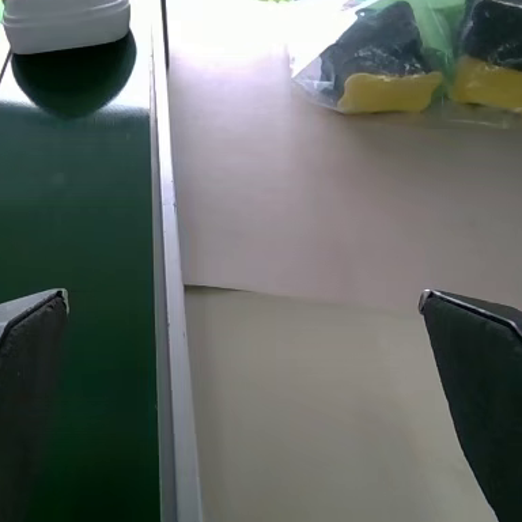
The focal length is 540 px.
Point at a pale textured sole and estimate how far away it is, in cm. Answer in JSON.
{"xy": [59, 16], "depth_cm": 27.8}
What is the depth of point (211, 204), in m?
0.300
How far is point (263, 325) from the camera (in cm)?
23.7
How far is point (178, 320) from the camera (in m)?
0.158
